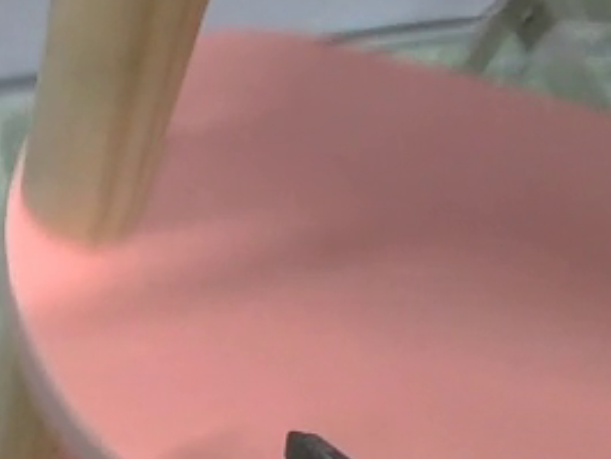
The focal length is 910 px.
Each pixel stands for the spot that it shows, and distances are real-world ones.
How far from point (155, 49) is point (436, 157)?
0.393 feet

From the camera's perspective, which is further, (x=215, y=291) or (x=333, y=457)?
(x=215, y=291)

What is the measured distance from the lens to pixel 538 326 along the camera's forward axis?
25.0 centimetres

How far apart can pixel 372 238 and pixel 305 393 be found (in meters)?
0.06

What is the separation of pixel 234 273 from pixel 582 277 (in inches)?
4.06

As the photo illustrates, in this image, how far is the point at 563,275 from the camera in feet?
0.88

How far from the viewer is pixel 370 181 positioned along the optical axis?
26.4 centimetres

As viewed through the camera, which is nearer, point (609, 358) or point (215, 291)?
point (215, 291)

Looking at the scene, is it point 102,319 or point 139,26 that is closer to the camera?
point 139,26

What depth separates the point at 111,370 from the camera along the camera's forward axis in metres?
0.20

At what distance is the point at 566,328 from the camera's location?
0.831 feet

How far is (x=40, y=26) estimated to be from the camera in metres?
0.51

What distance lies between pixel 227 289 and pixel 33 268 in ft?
0.15

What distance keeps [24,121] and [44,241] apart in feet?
1.03

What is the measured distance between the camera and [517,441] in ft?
0.73

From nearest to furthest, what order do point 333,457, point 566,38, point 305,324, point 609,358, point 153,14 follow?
point 333,457, point 153,14, point 305,324, point 609,358, point 566,38

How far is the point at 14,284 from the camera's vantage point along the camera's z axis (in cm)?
20.0

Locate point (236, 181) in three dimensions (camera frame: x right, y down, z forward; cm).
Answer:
(-1.9, -1.3, 24.6)

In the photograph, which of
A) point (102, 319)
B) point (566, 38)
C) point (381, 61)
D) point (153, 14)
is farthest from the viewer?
point (566, 38)

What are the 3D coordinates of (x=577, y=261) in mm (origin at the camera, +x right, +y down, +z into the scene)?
(75, 10, 272)

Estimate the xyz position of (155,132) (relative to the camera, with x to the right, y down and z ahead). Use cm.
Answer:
(-3.3, -2.1, 20.1)

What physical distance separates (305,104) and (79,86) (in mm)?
100

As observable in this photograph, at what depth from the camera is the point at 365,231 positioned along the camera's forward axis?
0.821 feet
